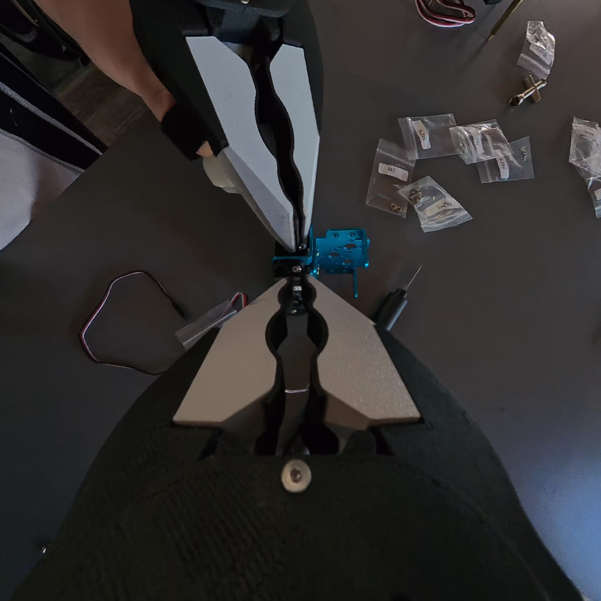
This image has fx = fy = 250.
### What's the camera depth reading for the cross wrench located at [530, 89]? Report lengths in millimetres. A rough figure will do.
around 258 millimetres

### Quick one: depth of the spot at pixel [287, 350]? Report lengths in millimetres. A rough figure will do.
around 201 millimetres

### Find the depth of the spot at pixel [187, 380]. Report lengths in millimetres. A rough figure will do.
around 75 millimetres

### Between the cross wrench located at [530, 89] and the spot at pixel [406, 314], how far is it? Report lengths in millimetres. A rough figure will do.
around 272 millimetres

